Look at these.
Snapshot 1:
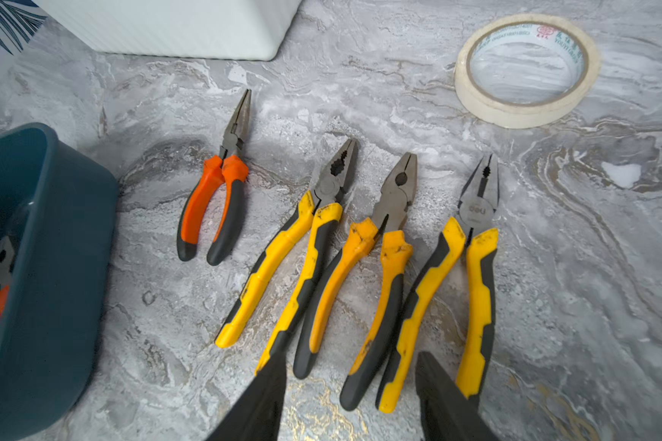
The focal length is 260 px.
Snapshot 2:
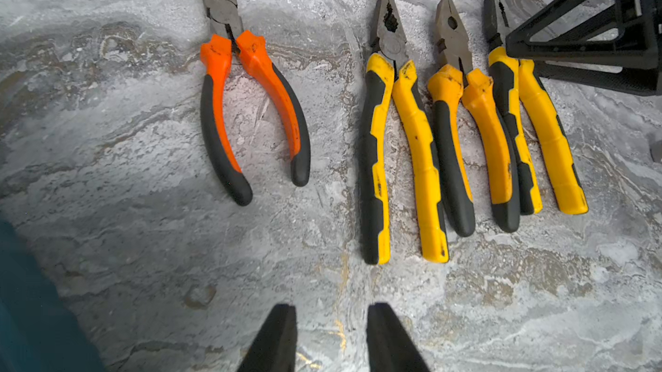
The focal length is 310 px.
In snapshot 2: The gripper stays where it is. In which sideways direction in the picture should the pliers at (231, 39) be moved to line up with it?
right

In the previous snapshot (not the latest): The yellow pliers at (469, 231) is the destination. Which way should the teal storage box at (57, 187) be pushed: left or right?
right

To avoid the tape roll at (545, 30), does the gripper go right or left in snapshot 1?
left

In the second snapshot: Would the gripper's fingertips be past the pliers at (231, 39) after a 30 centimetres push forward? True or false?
true

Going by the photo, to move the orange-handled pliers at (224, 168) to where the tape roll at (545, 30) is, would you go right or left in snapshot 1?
right

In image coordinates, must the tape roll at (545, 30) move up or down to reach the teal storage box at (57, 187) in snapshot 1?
down

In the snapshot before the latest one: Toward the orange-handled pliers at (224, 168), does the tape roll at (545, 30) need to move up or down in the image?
down

